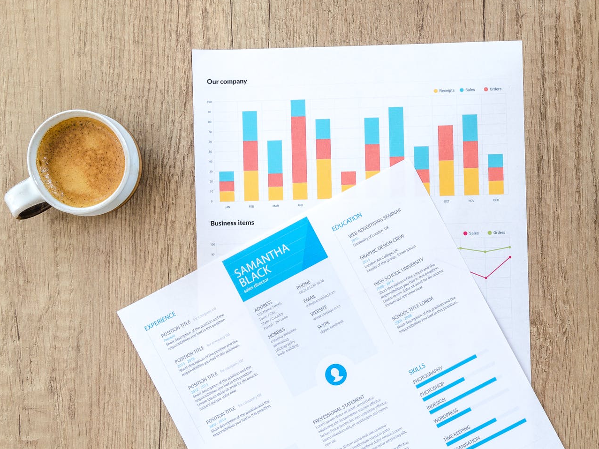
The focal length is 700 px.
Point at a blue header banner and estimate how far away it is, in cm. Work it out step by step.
Location: (275, 259)
Endpoints: (232, 282), (317, 236)
Span in pixels = √((317 - 232)² + (282 - 236)²) = 97 px
Actual span ≈ 6.1 cm
Distance = focal length × actual span / span in pixels = 700 × 6.1 / 97 = 44.0 cm
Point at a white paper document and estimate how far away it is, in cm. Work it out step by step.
Location: (362, 134)
Endpoints: (193, 108), (523, 179)
Span in pixels = √((523 - 193)² + (179 - 108)²) = 338 px
Actual span ≈ 21.7 cm
Distance = focal length × actual span / span in pixels = 700 × 21.7 / 338 = 44.9 cm
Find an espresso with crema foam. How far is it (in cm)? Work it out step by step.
Location: (80, 161)
Endpoints: (62, 121), (98, 203)
Span in pixels = √((98 - 62)² + (203 - 121)²) = 90 px
Actual span ≈ 5.5 cm
Distance = focal length × actual span / span in pixels = 700 × 5.5 / 90 = 42.8 cm
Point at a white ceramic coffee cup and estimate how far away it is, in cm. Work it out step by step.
Location: (40, 196)
Endpoints: (7, 201), (137, 148)
Span in pixels = √((137 - 7)² + (201 - 148)²) = 140 px
Actual span ≈ 8.5 cm
Distance = focal length × actual span / span in pixels = 700 × 8.5 / 140 = 42.5 cm
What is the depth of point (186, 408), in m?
0.444
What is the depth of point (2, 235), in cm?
45.3
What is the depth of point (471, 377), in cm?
44.2
